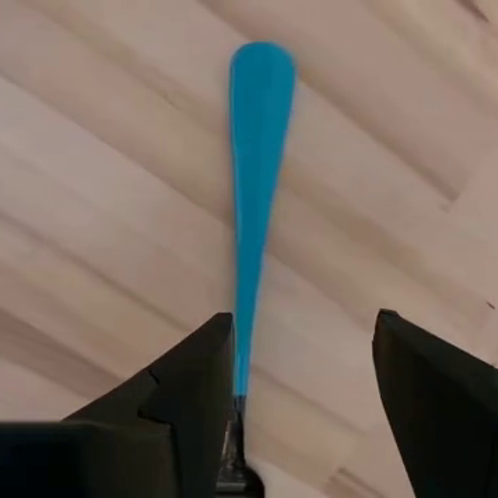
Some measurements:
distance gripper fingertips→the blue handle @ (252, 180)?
Approx. 0.057 m.
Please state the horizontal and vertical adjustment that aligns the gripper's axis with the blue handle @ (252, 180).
0.015 m left, 0.026 m up.
